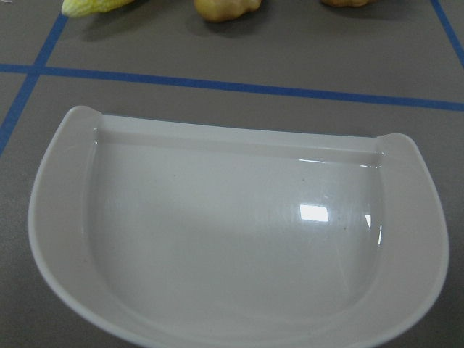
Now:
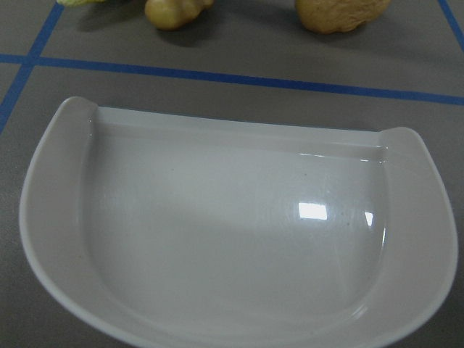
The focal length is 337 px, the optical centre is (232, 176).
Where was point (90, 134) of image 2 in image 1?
[94, 141]
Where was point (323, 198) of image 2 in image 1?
[320, 203]
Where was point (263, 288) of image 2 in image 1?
[262, 290]
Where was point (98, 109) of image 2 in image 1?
[103, 117]
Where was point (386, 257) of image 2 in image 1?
[381, 259]
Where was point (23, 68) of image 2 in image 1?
[29, 78]
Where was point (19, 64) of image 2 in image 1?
[25, 74]
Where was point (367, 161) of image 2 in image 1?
[364, 166]
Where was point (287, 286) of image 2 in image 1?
[286, 289]
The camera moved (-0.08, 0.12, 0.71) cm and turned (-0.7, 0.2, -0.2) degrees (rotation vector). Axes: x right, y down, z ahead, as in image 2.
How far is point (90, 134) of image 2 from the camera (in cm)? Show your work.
Same point in image 1: (94, 141)
Lens distortion: small
Without the rotation = (94, 141) rotated by (0.7, -0.2, 0.2) degrees = (93, 136)
Disparity in x = 93 − 90 = 3 px, too small to triangulate
Estimated depth ≈ 23.5 cm
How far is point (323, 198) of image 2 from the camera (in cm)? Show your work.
Same point in image 1: (320, 203)
Lens distortion: small
Without the rotation = (320, 203) rotated by (0.7, -0.2, 0.2) degrees = (319, 199)
Disparity in x = 319 − 323 = -4 px, too small to triangulate
Estimated depth ≈ 22.7 cm
